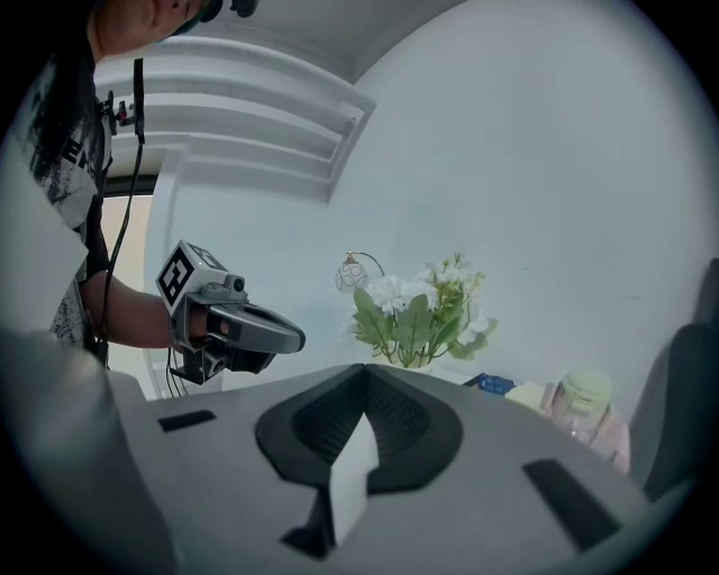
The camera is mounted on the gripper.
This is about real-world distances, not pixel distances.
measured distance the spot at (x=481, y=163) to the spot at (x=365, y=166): 57.7 cm.
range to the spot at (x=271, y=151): 84.1 cm.
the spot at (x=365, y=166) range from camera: 76.8 cm.
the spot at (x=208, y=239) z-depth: 67.8 cm.
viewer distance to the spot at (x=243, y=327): 14.4 cm.
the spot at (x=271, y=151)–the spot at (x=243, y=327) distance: 123.0 cm.
